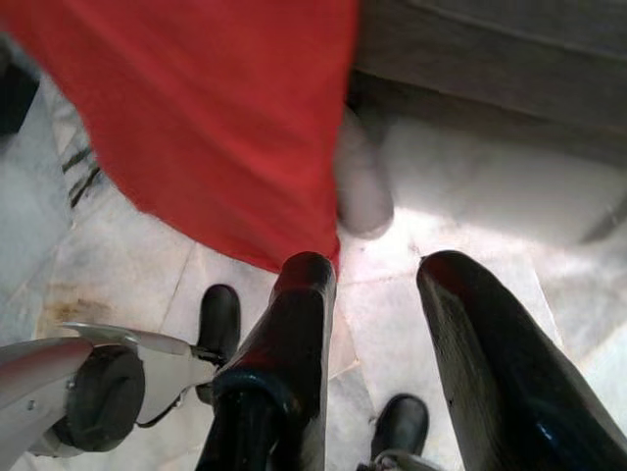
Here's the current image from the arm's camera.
Prompt: Would you say the spot at (24,288) is behind the spot at (176,349), depth-wise, from the camera's view? Answer yes or no.
Response: Yes

Prompt: Would you say the spot at (426,207) is behind the spot at (26,82), depth-wise, from the camera's view? Answer yes or no.
Response: No

Prompt: Would you say the spot at (331,219) is behind the spot at (120,246), depth-wise, from the camera's view? Answer yes or no.
Response: No

Prompt: Find the depth of the spot at (161,291).
Response: 698 mm

Prompt: Q: distance between the spot at (26,82) and the spot at (161,291)?
Response: 526 mm

